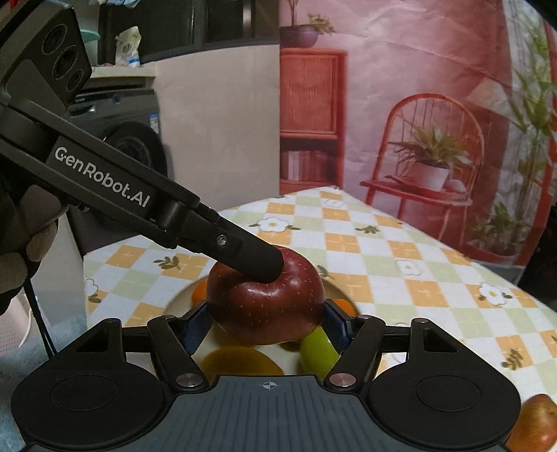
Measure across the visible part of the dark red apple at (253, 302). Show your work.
Actual span ≈ 5.7 cm
Edge pixels: (211, 313), (322, 284)
Span in pixels = √((322 − 211)² + (313 − 284)²) = 115 px
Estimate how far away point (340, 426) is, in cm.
4.1
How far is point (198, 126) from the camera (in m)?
1.124
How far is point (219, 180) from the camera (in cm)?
124.5
